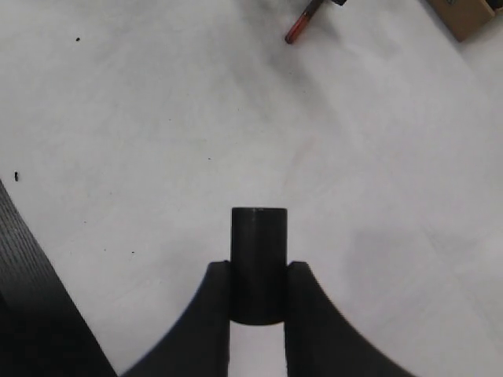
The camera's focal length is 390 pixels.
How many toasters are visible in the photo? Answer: There are no toasters visible in the photo.
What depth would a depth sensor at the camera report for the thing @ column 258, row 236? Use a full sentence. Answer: The thing @ column 258, row 236 is at a depth of 11.2 centimeters.
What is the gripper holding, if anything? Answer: The gripper appears to be holding a black cylindrical object between its fingers.
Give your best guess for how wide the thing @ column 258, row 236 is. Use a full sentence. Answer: The breadth of the thing @ column 258, row 236 is about 1.6 centimeters.
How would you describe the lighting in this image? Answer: Dim, with soft shadows.
